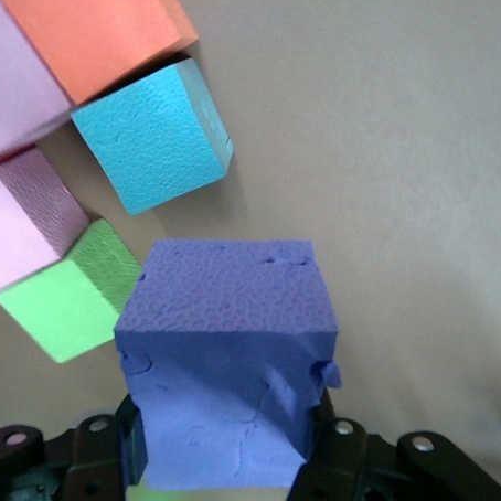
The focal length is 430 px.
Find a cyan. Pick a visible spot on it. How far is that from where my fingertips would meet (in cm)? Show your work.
Where the fingertips would meet: pixel (232, 402), depth: about 16.4 cm
Cyan: pixel (155, 136), depth: about 21.0 cm
Forward = object depth - fingertip depth = 21.0 - 16.4 = 4.6 cm
Right of the fingertips: about -4.1 cm
Down from the fingertips: about -11.4 cm
Distance = sqrt(forward^2 + right^2 + down^2) = sqrt(4.6^2 + (-4.1)^2 + (-11.4)^2) = 13.0 cm
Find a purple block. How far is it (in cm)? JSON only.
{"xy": [223, 369], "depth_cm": 11.6}
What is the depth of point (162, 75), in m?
0.198
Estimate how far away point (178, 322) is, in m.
0.113
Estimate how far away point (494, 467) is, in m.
0.394
